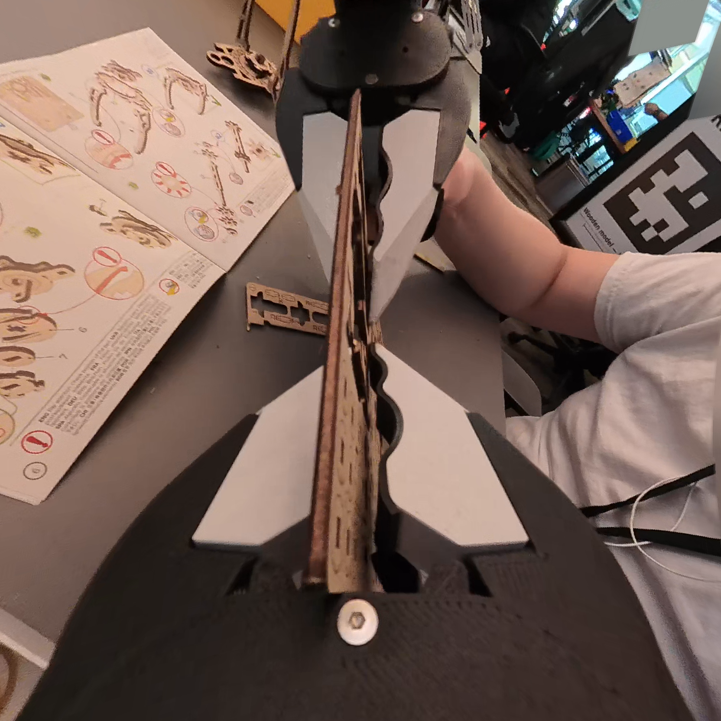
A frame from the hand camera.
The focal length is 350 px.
**Question:** how much further is the point at x=488, y=21 than the point at x=38, y=487 from the cam
[cm] Return JSON.
**Answer:** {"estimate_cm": 154.2}

**Question:** how much further is the point at x=131, y=237 than the point at x=46, y=409 from the cam
[cm] Return JSON.
**Answer:** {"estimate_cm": 4.1}

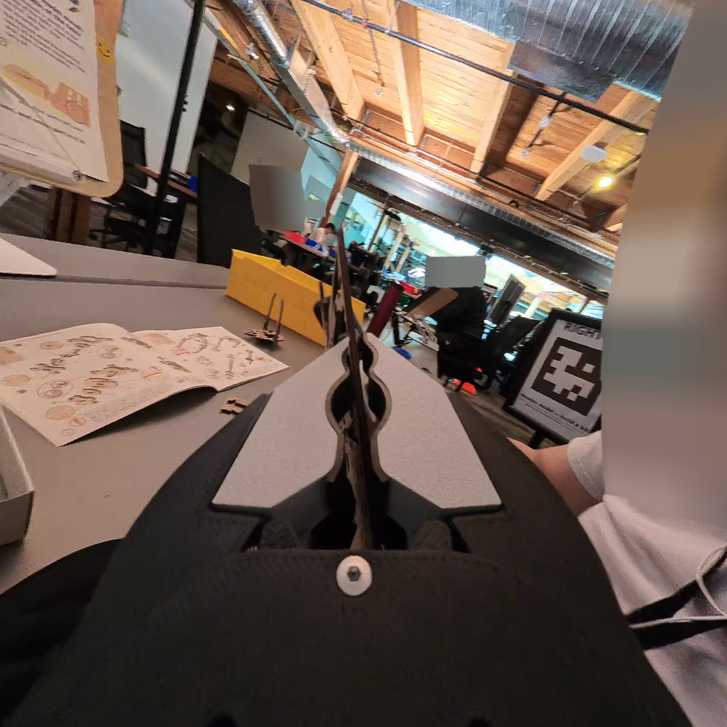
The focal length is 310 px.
**Question:** how much further is the small wooden assembly at pixel x=267, y=335 than the open instruction booklet at pixel x=130, y=370 from the cam
[cm] Return JSON.
**Answer:** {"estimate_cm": 24.8}

**Question:** how much further is the point at x=167, y=298 than the thin wooden panel at pixel x=351, y=314 from the cam
[cm] Return JSON.
**Answer:** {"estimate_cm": 39.8}

